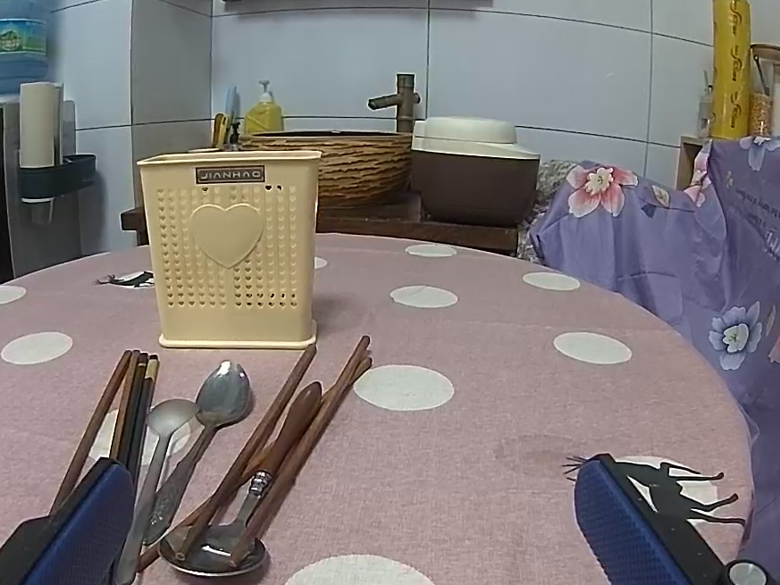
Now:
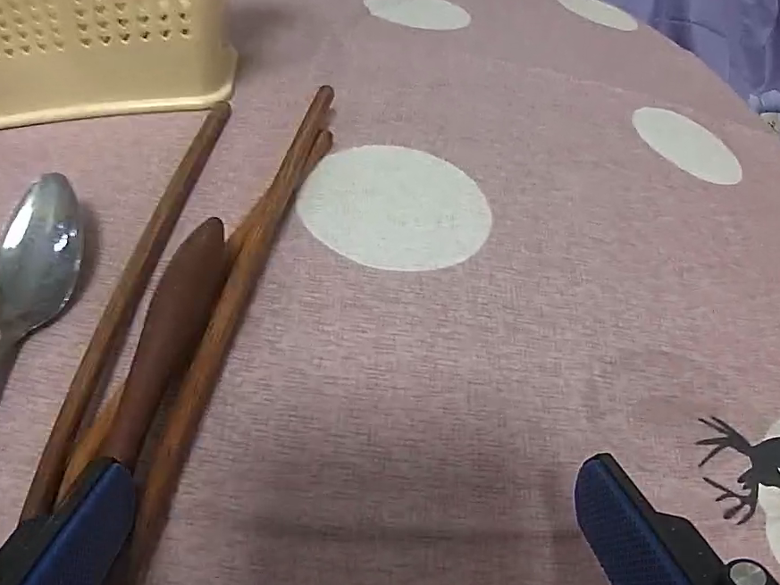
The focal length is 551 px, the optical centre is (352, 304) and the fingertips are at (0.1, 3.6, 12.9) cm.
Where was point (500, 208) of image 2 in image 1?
[458, 388]
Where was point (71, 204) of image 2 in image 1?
[242, 374]
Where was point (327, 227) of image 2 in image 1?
[368, 395]
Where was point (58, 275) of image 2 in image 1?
[238, 402]
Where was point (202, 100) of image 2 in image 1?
[300, 344]
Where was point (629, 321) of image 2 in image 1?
[526, 425]
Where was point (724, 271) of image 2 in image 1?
[595, 403]
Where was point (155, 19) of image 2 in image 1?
[278, 296]
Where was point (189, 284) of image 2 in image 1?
[306, 403]
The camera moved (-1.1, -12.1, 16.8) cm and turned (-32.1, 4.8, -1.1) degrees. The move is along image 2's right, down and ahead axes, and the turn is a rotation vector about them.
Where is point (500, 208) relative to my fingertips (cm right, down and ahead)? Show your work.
In image 1: (458, 388)
Lens distortion: small
Without the rotation = (458, 388) rotated by (32.1, -4.8, 1.1) degrees = (417, 68)
Parallax in y = 68 - 208 = -140 px
Pixels from centre = 68 - 304 = -236 px
Depth = (focal length * move down - pixels from centre * move ahead) / parallax = (551 * (-12.1) - (-236) * 16.8) / (-140) = (-6667.1 - (-3964.8)) / (-140) = -2702.3 / (-140) = 19.3 cm
Right of the camera ~ 5.4 cm
Down from the camera ~ -3.5 cm
Offset = (right, down, depth) - fingertips = (5.4, -3.5, 19.3) - (0.1, 3.6, 12.9) = (5.3, -7.1, 6.4) cm
Is that point where the fingertips would close? no
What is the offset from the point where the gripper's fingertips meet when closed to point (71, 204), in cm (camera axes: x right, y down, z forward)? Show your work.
In image 1: (242, 374)
Lens distortion: too large to triangulate
Estimated depth ~ 16.0 cm
Right of the camera ~ -9.1 cm
Down from the camera ~ -3.3 cm
Offset = (right, down, depth) - fingertips = (-9.1, -3.3, 16.0) - (0.1, 3.6, 12.9) = (-9.2, -6.9, 3.1) cm
Is that point where the fingertips would close? no
